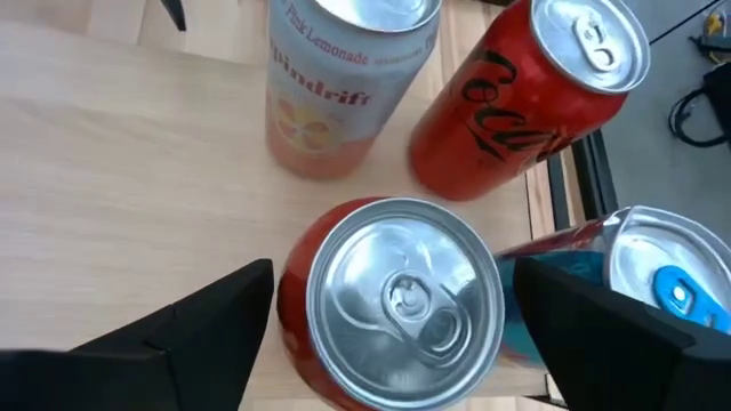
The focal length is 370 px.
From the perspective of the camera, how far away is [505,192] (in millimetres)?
256

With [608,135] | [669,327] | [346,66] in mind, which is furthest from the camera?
[608,135]

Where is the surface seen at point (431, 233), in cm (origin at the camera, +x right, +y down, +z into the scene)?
(1.8, 0.7, 10.0)

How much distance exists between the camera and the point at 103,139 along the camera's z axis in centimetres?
19.9

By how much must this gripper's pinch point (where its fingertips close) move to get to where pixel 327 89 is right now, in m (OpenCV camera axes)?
(-0.024, -0.063, 0.028)

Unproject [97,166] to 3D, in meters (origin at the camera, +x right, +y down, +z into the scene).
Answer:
(-0.141, -0.022, 0.194)

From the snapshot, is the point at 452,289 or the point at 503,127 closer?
the point at 452,289

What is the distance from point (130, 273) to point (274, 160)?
0.314 ft

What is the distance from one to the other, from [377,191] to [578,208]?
34.6 cm

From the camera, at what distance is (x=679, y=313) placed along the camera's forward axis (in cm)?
10.0

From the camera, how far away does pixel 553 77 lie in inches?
5.40

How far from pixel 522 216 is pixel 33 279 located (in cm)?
27.8

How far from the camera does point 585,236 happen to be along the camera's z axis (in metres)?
0.115

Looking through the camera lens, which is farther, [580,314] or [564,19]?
[564,19]

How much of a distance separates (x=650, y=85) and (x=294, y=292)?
2.361m

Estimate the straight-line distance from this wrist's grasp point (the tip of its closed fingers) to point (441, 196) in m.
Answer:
0.137

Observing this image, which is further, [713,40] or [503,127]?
[713,40]

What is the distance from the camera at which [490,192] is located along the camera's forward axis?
9.02 inches

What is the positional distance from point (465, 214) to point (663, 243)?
13.5 centimetres

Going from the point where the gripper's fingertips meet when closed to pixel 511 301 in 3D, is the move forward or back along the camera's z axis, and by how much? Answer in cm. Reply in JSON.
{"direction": "forward", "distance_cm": 2.9}

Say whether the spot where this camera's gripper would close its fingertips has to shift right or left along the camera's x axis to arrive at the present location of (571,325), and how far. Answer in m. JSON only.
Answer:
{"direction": "right", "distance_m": 0.036}

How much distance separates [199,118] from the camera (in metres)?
0.216

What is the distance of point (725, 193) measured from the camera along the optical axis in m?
1.747

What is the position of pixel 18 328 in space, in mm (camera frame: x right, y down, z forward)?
(-155, 54, 165)

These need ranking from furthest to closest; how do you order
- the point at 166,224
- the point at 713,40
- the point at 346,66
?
the point at 713,40 > the point at 166,224 > the point at 346,66

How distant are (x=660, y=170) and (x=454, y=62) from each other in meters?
1.744

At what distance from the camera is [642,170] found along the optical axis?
5.431 feet
